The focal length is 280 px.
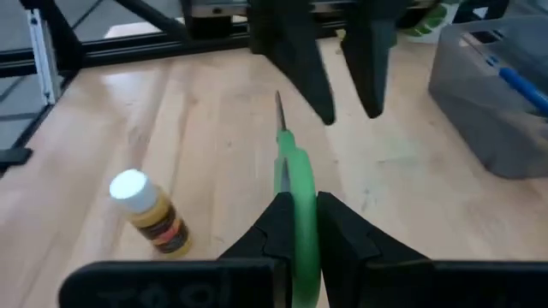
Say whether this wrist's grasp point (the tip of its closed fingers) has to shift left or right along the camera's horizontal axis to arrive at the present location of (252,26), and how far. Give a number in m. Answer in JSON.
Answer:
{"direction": "left", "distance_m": 0.026}

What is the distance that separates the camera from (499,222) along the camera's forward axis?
0.845 feet

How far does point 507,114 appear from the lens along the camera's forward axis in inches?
10.60

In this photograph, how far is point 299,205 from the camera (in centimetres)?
10.3

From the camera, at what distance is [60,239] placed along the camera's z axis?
29.1cm

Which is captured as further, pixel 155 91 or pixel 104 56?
pixel 104 56

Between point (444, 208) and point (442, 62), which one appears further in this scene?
point (442, 62)

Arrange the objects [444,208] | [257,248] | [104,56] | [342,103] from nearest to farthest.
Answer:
1. [257,248]
2. [444,208]
3. [342,103]
4. [104,56]

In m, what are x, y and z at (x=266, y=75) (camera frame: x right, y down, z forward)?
(-0.015, -0.127, 0.451)

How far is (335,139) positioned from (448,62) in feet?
0.559

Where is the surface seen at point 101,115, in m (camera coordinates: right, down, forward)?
(-0.269, -0.058, 0.422)

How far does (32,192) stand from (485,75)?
1.774 feet

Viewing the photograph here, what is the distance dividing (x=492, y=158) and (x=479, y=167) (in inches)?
0.62

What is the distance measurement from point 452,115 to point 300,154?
1.012ft

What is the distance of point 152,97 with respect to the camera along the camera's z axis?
1.444ft

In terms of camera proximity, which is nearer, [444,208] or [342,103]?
[444,208]

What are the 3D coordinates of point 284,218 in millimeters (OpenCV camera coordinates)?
(3, 19, 80)

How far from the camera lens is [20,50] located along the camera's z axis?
0.538 metres

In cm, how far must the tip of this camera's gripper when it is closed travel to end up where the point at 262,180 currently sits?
20.6

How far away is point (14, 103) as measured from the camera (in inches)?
18.05

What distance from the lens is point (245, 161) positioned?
1.100ft

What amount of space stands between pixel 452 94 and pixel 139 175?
361 mm

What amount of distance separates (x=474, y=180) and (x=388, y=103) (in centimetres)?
14.4

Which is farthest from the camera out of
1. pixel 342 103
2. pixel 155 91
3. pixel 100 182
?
pixel 155 91

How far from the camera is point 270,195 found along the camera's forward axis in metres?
0.299

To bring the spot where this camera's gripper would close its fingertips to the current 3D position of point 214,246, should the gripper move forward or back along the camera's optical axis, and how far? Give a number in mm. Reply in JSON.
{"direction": "forward", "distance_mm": 158}

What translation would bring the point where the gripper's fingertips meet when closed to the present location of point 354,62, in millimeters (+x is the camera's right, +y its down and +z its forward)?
(44, -81, 79)
